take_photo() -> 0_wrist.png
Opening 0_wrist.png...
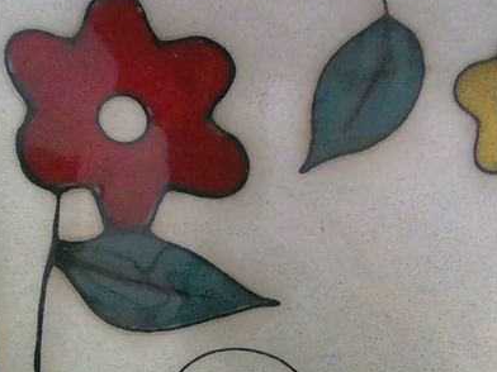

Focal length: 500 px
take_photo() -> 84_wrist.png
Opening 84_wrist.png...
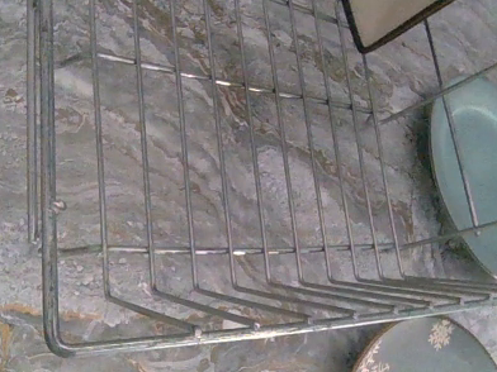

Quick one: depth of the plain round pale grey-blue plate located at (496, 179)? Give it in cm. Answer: ~52.6 centimetres.
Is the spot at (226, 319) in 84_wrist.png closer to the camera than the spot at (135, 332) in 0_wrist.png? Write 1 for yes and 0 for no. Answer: 0
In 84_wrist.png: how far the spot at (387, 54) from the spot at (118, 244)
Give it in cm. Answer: ~33.6 centimetres.
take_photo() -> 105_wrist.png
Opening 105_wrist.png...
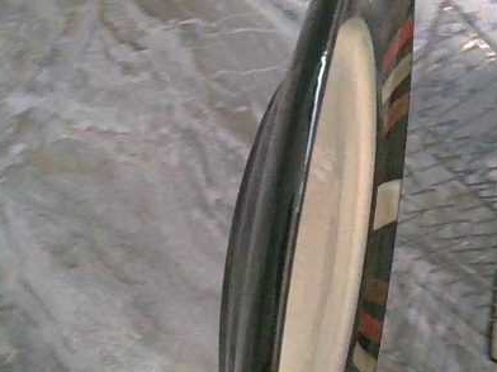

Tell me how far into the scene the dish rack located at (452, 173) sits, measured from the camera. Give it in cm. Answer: ~59.4 centimetres.
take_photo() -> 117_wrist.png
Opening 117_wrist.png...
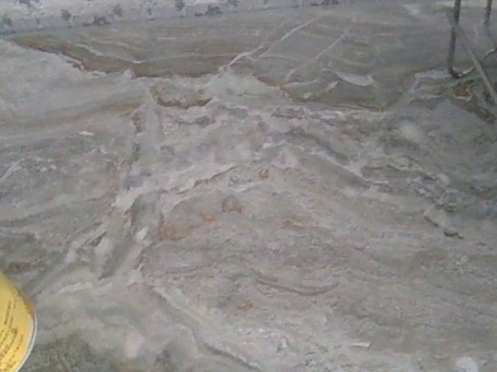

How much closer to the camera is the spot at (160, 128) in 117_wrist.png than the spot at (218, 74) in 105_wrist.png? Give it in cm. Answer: 6.1 centimetres.
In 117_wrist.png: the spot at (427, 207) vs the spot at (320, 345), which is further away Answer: The spot at (427, 207).
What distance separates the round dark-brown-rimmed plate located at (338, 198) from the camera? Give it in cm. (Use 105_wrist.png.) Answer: ~18.2 centimetres.
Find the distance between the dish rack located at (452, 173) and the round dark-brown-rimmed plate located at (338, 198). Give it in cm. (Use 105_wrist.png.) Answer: ~46.2 centimetres.
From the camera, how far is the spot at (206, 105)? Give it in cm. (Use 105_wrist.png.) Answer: ~42.8 centimetres.
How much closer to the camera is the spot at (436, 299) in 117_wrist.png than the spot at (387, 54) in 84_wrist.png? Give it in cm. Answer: 21.7 centimetres.
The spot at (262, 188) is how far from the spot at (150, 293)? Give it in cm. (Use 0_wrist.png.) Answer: ~3.4 centimetres.
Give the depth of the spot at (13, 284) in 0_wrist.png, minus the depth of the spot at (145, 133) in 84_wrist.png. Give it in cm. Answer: -20.6 centimetres.
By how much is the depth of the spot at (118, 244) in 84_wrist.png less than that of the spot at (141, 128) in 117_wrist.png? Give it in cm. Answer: 10.5 centimetres.
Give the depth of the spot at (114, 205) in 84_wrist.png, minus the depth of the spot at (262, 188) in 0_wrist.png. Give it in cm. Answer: 17.5 centimetres.
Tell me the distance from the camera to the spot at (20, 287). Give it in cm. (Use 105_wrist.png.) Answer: ~31.3 centimetres.
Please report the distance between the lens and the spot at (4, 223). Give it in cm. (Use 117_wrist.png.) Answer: ~33.5 centimetres.
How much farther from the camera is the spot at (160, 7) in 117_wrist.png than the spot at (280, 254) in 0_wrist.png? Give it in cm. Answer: 39.1 centimetres.
